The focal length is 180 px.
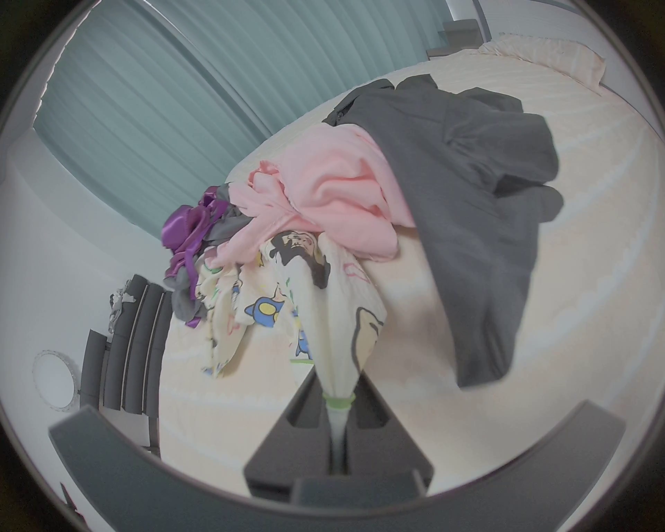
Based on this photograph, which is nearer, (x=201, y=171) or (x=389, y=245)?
(x=389, y=245)

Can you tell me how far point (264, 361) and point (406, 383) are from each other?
13.6 centimetres

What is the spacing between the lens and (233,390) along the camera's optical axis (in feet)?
0.54

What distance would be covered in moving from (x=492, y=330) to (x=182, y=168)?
1.83 metres

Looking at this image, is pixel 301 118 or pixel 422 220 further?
pixel 301 118

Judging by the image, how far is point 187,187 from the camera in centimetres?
120.9

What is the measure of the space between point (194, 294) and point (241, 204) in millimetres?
155

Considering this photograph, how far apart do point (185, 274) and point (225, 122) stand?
4.376 ft

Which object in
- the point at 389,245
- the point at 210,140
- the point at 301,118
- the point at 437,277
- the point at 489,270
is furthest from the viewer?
the point at 210,140

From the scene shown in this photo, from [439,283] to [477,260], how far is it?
2.4cm

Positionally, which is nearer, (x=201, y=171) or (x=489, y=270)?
(x=489, y=270)

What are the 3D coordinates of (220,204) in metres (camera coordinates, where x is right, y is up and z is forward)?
(-0.165, 0.092, 0.232)

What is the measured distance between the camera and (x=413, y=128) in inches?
4.32

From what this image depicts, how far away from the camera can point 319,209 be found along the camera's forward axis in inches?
5.01

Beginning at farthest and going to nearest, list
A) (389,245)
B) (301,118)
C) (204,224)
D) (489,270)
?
(301,118), (204,224), (389,245), (489,270)

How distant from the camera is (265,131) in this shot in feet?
3.38

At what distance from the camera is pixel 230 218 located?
20.0 cm

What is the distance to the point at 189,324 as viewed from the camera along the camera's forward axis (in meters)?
0.27

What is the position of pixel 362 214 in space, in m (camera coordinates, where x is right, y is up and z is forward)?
(0.020, 0.035, 0.117)

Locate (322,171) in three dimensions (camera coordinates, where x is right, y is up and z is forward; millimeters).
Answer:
(-7, 66, 118)

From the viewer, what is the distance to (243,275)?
0.542ft

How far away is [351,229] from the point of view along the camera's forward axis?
121 mm

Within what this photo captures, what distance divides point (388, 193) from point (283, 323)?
0.14 meters
